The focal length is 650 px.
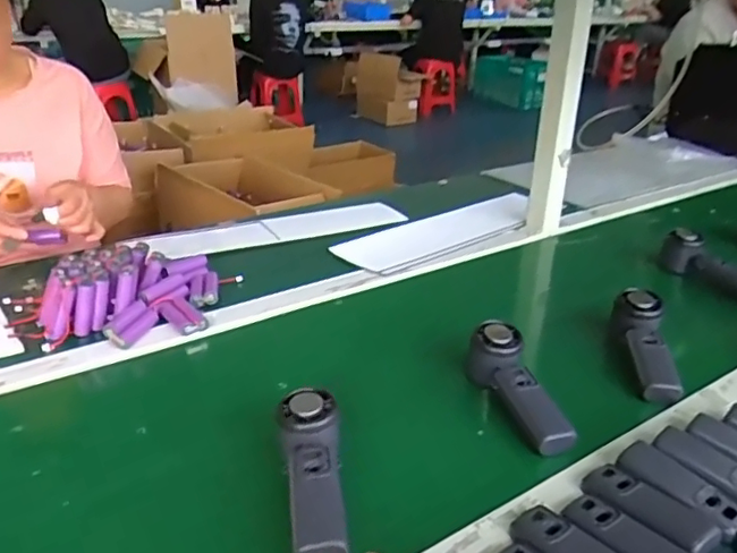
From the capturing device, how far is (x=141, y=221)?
1538mm

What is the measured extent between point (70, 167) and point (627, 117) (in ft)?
4.037

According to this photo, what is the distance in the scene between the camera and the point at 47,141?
111.2 centimetres

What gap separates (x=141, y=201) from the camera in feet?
5.019

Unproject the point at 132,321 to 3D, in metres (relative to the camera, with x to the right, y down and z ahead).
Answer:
(-0.277, 0.053, 0.767)

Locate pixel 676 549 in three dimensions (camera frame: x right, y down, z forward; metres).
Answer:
(0.229, 0.203, 0.486)

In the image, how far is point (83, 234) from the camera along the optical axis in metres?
1.010

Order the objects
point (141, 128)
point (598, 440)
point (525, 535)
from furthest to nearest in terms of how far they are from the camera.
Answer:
point (141, 128) → point (598, 440) → point (525, 535)

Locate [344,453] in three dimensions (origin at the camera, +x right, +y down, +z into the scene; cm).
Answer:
(-3.1, 22.6, 83.3)

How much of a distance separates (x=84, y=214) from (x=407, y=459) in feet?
2.008

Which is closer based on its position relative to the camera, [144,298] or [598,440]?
[144,298]

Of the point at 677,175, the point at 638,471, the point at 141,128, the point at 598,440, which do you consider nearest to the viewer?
the point at 638,471

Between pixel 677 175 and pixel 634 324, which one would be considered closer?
pixel 634 324

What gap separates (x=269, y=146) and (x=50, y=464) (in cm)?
135.4

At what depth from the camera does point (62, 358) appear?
0.720 meters

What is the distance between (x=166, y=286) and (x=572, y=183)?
3.190 ft

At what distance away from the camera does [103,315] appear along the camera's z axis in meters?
0.773

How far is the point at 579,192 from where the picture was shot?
1.448m

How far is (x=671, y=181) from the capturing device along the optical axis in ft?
4.423

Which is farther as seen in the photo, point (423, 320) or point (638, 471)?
point (423, 320)

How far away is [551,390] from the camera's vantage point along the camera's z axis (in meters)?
1.147

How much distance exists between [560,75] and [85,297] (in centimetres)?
73.7

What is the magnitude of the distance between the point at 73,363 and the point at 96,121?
60.5cm
